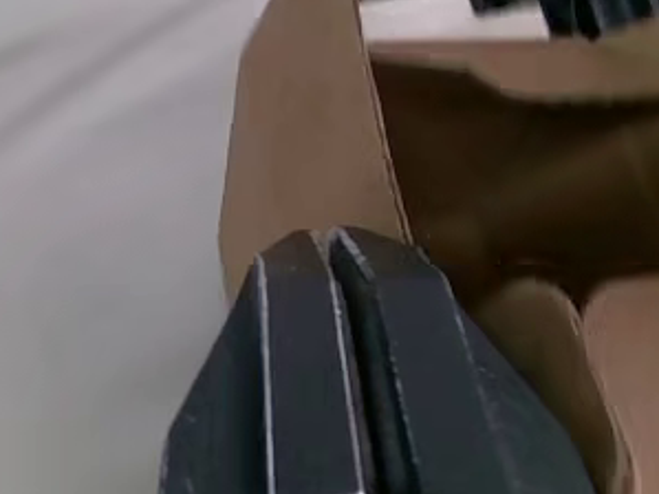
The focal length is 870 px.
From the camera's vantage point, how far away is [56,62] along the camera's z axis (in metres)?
0.24

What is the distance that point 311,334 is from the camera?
69 mm

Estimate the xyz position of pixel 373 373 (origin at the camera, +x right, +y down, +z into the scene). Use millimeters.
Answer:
(3, 10, 67)

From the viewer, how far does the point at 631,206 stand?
0.472 ft

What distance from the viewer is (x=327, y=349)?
6.8 centimetres

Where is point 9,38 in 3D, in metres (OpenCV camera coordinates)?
(-0.093, -0.061, 0.241)

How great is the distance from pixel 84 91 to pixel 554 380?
17.9 cm

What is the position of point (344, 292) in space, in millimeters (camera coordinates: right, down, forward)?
(1, 4, 77)

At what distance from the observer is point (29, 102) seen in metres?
0.23

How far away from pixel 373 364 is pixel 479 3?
0.16 m

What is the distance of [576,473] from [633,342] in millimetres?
38

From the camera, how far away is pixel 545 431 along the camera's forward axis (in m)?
0.07

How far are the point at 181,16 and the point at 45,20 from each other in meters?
0.04

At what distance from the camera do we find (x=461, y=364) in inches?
2.66

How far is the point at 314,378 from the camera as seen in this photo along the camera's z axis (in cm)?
6.5

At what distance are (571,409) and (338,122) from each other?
4.6cm

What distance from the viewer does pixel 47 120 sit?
22.7 centimetres
